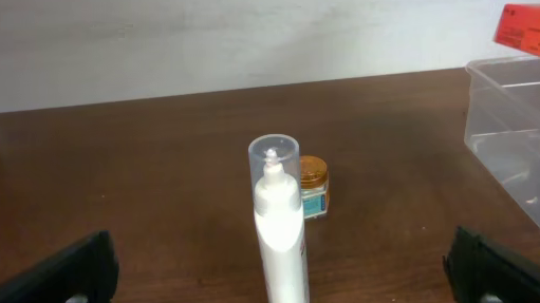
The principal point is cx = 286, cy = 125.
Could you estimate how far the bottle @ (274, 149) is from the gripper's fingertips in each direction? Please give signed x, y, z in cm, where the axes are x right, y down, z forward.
(-0.5, -2.0, 9.7)

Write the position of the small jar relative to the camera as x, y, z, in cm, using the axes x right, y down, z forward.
(2.6, 3.8, 31.7)

